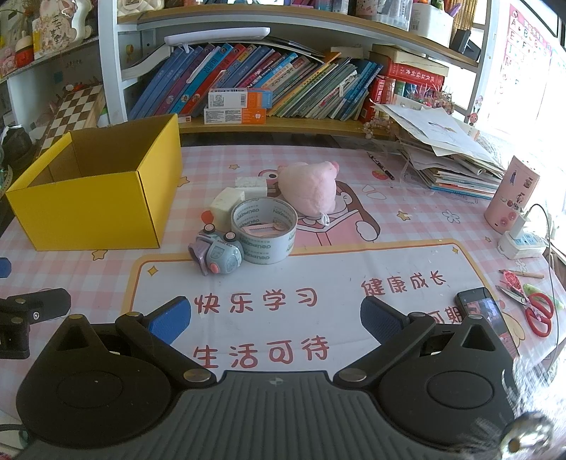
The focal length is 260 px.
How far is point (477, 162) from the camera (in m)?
0.420
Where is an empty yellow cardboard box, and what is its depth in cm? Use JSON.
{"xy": [96, 209], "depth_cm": 27.0}
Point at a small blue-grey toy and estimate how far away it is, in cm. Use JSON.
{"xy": [218, 257], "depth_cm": 28.2}
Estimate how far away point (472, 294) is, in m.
0.284
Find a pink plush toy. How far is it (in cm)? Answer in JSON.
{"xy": [310, 189], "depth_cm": 35.2}
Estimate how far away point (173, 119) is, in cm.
38.4
